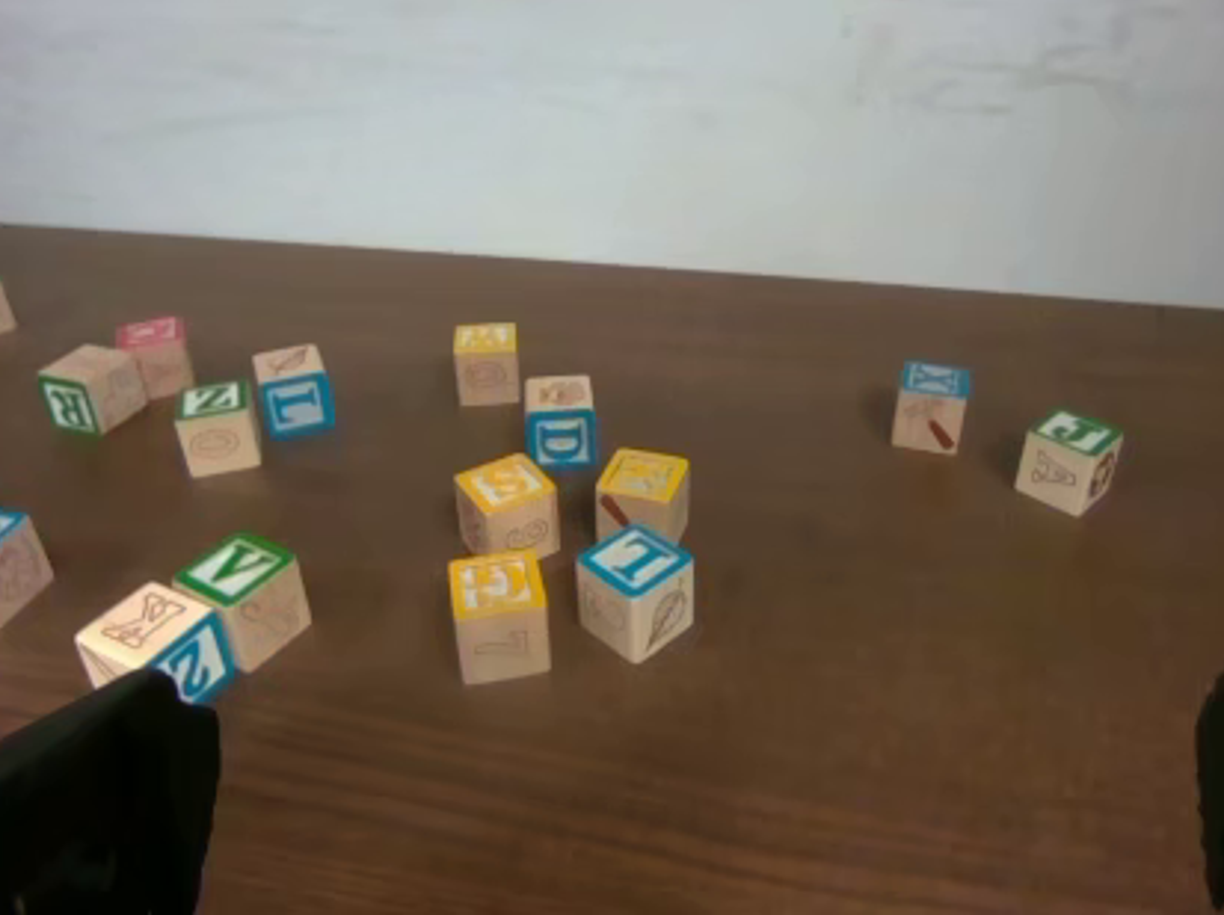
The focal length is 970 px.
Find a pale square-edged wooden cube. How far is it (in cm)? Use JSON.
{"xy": [247, 578], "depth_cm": 32.7}
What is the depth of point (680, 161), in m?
0.602
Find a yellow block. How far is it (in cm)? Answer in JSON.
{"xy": [493, 578], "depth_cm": 32.5}
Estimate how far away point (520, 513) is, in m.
0.365
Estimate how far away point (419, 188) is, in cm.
64.1
